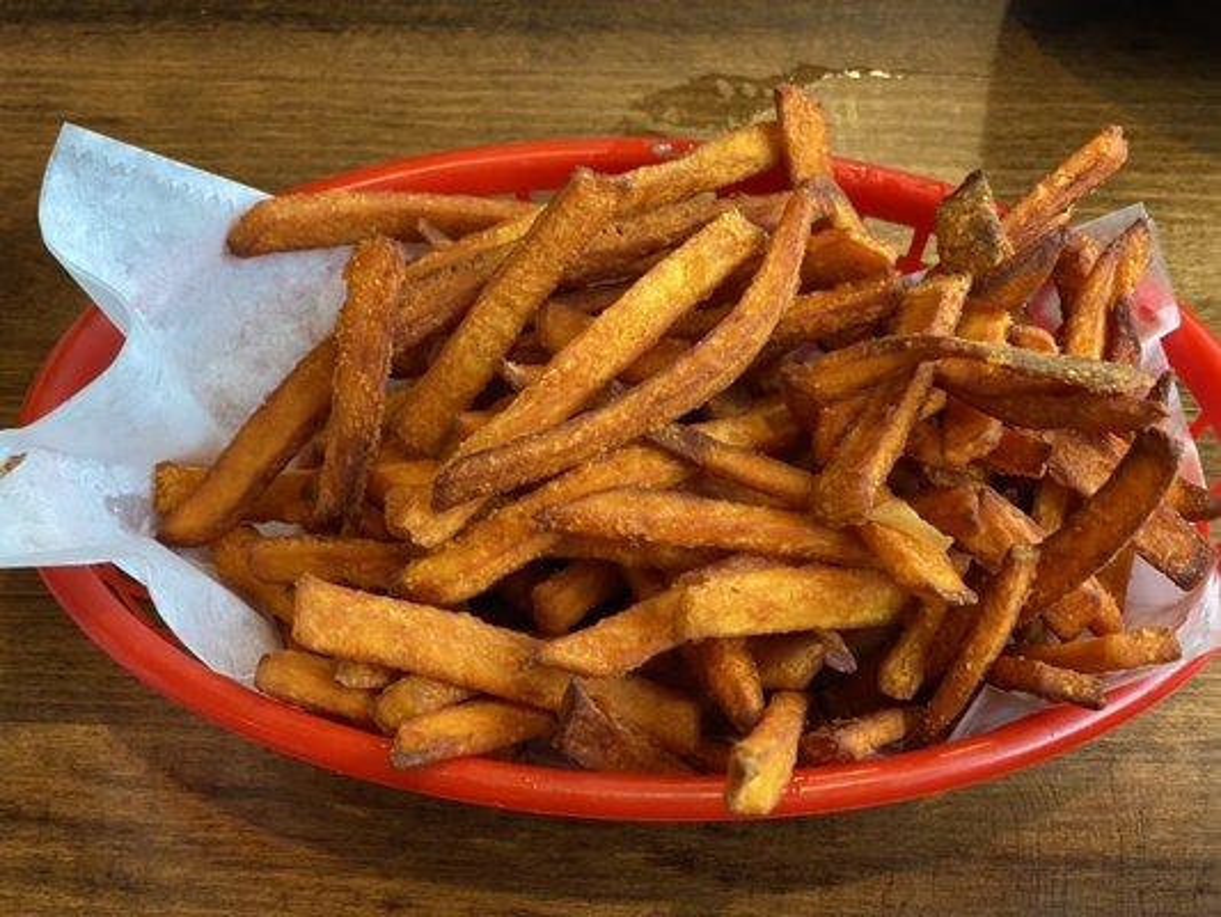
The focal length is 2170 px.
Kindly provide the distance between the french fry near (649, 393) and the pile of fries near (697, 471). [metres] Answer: Somewhere around 0.019 m.
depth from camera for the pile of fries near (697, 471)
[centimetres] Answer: The depth is 41.4 cm.
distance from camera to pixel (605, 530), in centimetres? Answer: It's 40.0 cm away.
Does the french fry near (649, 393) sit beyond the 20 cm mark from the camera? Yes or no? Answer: Yes.
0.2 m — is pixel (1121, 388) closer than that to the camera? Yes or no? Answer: No.
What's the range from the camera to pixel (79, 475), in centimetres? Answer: It's 44.9 cm away.
